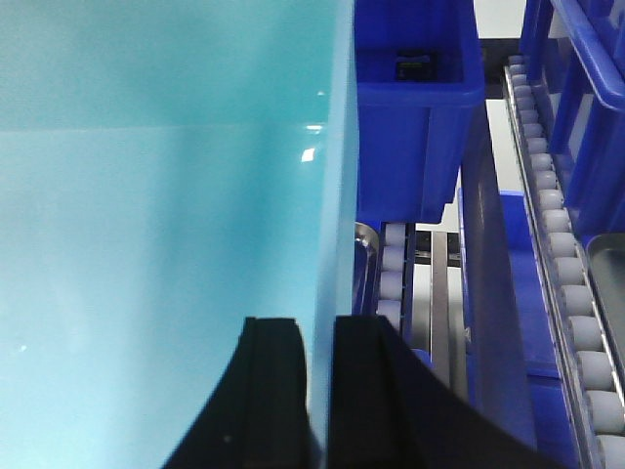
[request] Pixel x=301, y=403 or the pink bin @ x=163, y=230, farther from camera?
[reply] not in view
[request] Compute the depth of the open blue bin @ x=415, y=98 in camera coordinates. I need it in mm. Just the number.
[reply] 395
